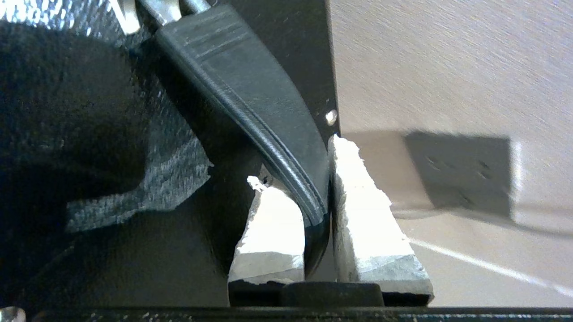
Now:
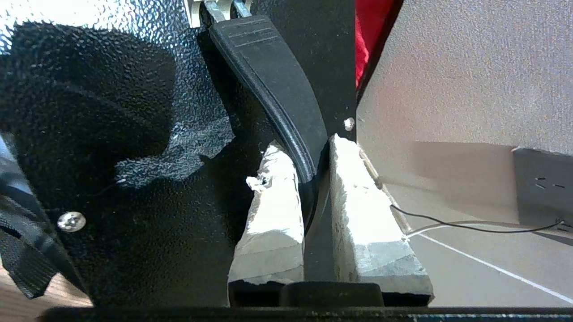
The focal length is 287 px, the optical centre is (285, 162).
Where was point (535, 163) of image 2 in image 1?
[426, 146]
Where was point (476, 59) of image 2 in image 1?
[344, 43]
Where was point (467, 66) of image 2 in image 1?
[338, 52]
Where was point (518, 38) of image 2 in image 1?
[373, 18]
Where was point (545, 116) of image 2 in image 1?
[420, 98]
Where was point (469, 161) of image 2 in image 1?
[372, 149]
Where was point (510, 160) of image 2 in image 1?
[404, 145]
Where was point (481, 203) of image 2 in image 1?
[394, 188]
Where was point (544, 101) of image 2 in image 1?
[415, 83]
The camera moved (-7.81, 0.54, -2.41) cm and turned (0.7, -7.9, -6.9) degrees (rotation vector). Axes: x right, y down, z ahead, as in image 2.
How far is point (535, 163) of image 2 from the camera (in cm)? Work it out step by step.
Match in image 1: (426, 146)
Lens distortion: too large to triangulate
Depth ≈ 29.3 cm
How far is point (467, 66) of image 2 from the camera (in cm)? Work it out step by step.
Match in image 1: (338, 52)
Lens distortion: small
With the camera's turn undone = (338, 52) rotated by (-0.7, 7.9, 6.9) degrees = (393, 62)
Parallax in x = 393 - 467 = -74 px
Pixels from centre = 393 - 285 = 108 px
Depth = (focal length * move right - pixels from centre * move ahead) / parallax = (287 * (-7.81) - 108 * (-2.41)) / (-74) = (-2241.47 - (-260.28)) / (-74) = -1981.19 / (-74) = 26.8 cm
